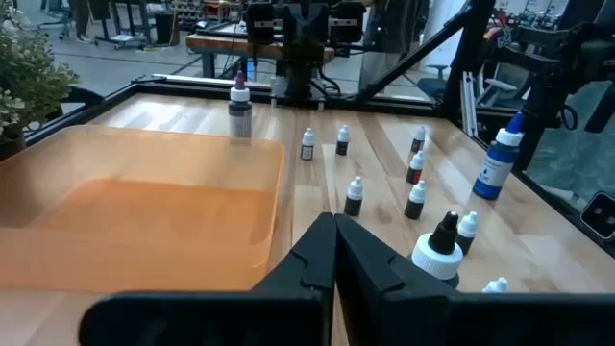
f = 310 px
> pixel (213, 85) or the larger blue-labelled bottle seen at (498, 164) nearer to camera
The larger blue-labelled bottle seen at (498, 164) is nearer.
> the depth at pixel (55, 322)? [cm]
Its depth is about 20.7 centimeters.
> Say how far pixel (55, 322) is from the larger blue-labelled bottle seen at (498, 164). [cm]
I get 48.4 centimeters.
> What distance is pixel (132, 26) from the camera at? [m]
About 3.452 meters from the camera.
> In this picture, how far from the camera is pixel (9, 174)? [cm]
29.0 centimeters or so.
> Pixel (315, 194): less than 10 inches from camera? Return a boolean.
false
